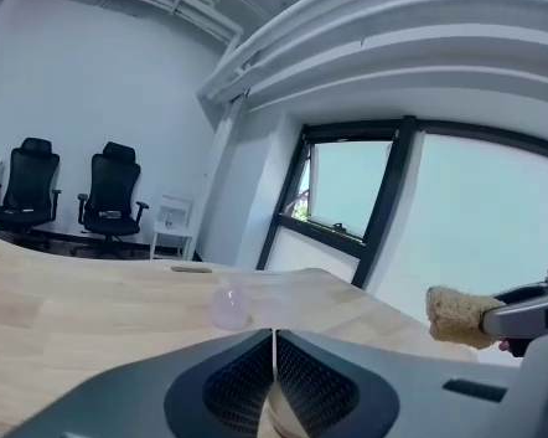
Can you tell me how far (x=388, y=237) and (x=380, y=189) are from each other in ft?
0.997

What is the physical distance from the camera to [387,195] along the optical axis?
1.012 m

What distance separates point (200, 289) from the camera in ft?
1.326

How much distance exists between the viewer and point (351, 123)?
1333 mm

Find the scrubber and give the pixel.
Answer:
(458, 312)

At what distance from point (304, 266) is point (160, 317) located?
51.21 inches

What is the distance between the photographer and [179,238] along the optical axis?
220.9cm

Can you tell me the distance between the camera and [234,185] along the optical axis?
1.902m

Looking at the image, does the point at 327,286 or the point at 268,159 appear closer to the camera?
the point at 327,286

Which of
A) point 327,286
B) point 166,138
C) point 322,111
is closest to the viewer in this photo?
point 327,286

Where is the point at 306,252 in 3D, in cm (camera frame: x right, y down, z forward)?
(26.5, 26.9, 147.8)

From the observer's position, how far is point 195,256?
230.2 centimetres

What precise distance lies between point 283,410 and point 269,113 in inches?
78.58

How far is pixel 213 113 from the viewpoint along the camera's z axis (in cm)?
221.7

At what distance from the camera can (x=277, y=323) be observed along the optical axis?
0.363m

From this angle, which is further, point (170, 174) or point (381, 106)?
point (170, 174)

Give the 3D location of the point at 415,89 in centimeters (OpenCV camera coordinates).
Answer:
(72.7, -69.7, 74.4)

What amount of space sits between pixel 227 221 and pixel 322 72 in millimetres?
1535
